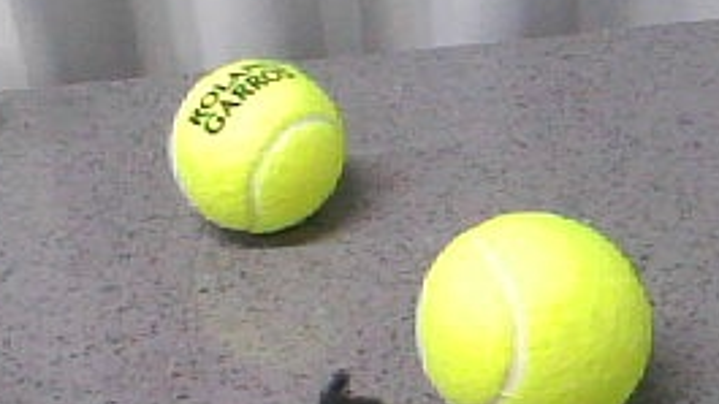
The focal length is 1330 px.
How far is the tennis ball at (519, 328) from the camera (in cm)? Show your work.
True span ≈ 6.6 cm
Opposite edges: (416, 328), (649, 328)
Span in pixels = 649 - 416 = 233 px
Depth = focal length * true span / span in pixels = 1330 * 6.6 / 233 = 37.7 cm
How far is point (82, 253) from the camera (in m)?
0.531
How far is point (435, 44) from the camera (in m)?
0.700
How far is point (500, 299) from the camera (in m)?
0.367
